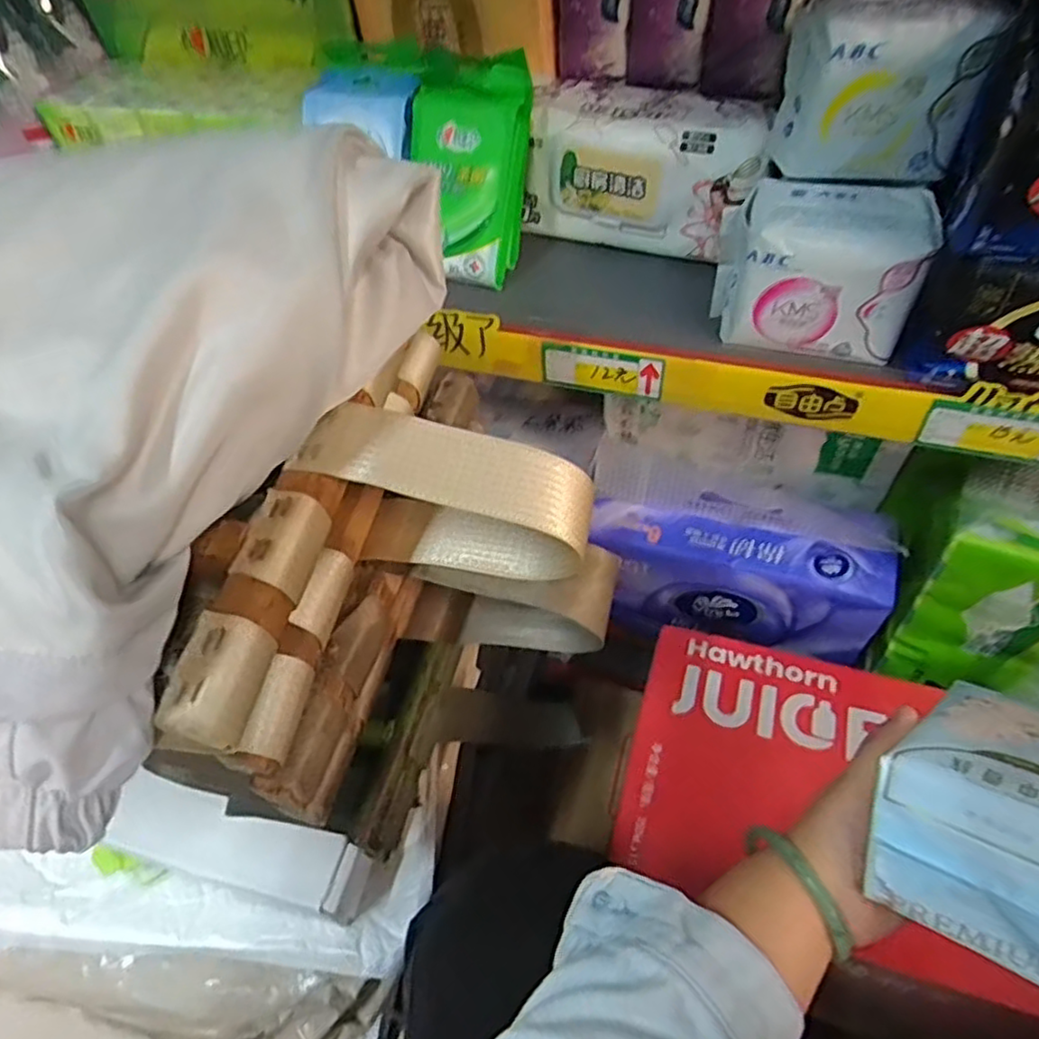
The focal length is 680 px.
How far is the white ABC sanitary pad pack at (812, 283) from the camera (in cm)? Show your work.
Opposite edges: (719, 246), (941, 246)
Physical size ≈ 14.5 cm
Apparent size = 941 − 719 = 222 px
Distance from the camera = focal length × physical size / apparent size = 680 × 14.5 / 222 = 44.4 cm
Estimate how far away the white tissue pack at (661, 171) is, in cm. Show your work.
Opposite edges: (529, 143), (763, 171)
Physical size ≈ 18.5 cm
Apparent size = √((763 − 529)² + (171 − 143)²) = 236 px
Distance from the camera = focal length × physical size / apparent size = 680 × 18.5 / 236 = 53.3 cm
